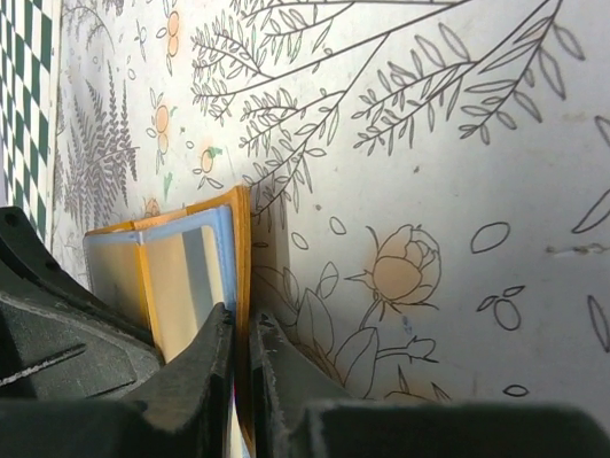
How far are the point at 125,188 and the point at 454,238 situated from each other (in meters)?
0.186

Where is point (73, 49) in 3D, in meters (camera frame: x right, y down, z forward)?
(-0.145, -0.112, 0.300)

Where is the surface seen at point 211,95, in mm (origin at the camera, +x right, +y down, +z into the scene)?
(-32, -45, 168)

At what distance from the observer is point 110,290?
0.225 m

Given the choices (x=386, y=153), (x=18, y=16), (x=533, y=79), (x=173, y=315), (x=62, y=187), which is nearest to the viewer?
(x=533, y=79)

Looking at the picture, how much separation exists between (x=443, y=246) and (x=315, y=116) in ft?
0.158

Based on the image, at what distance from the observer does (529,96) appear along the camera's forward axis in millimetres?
87

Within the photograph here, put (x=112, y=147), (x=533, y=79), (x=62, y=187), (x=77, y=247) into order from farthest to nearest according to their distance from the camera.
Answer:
(x=62, y=187) → (x=77, y=247) → (x=112, y=147) → (x=533, y=79)

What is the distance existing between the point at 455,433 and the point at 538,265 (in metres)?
0.061

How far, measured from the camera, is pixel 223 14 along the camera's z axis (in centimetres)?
15.9

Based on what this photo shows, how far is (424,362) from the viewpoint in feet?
0.345

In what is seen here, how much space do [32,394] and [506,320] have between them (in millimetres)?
187

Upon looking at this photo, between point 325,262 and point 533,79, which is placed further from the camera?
point 325,262

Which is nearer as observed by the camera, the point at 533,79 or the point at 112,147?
the point at 533,79

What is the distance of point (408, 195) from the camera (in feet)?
0.349

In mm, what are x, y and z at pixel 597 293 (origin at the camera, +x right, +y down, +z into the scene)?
(44, 10, 80)

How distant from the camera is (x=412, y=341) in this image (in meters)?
0.107

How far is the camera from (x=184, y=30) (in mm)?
181

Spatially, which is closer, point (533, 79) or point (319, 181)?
point (533, 79)

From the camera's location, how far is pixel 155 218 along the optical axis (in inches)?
7.05

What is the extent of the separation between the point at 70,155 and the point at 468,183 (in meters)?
0.302

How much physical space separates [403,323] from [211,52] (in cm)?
11.1

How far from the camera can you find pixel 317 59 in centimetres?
12.6
